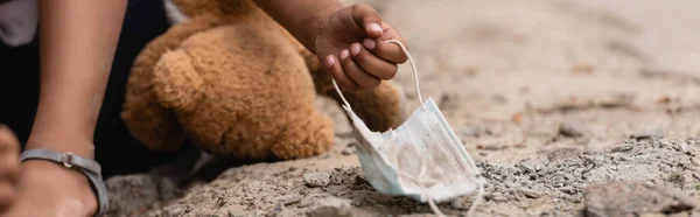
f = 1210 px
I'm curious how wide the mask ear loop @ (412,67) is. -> approx. 2.9 inches
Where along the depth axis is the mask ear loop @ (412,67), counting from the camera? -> approx. 43.0 inches
